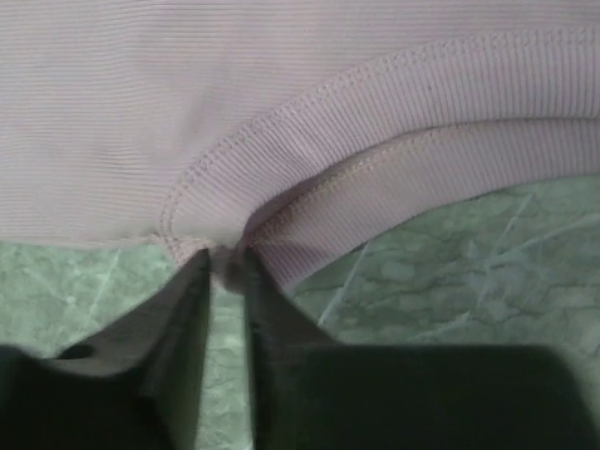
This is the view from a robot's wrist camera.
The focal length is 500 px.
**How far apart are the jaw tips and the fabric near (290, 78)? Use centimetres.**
Approximately 6.0 centimetres.

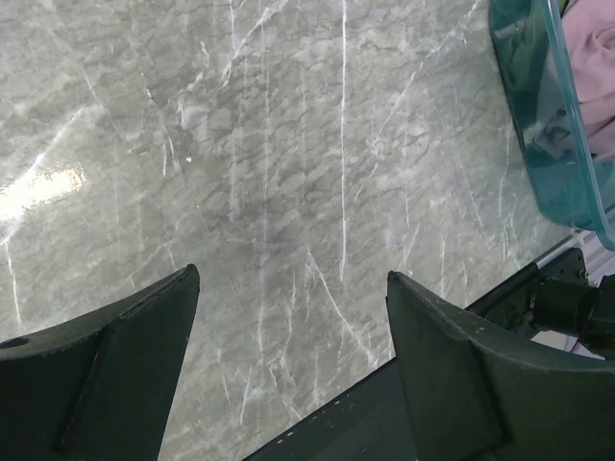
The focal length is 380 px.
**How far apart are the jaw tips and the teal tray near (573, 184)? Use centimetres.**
Approximately 41.0 centimetres.

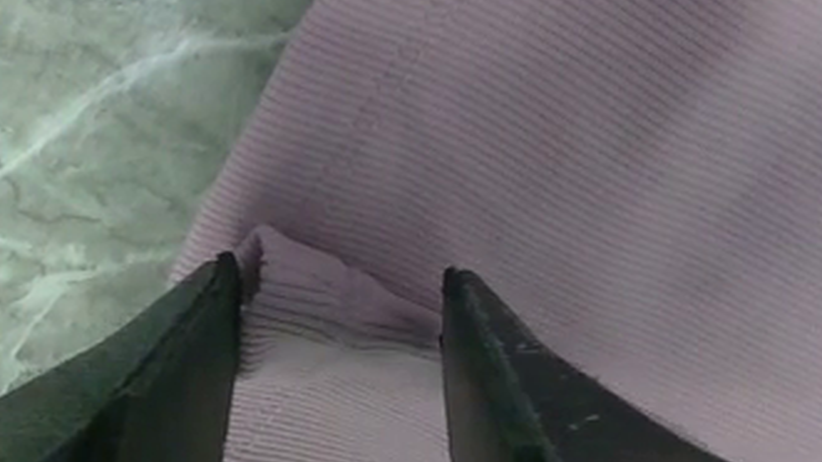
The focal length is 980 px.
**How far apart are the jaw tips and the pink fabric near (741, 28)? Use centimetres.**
Approximately 7.0 centimetres.

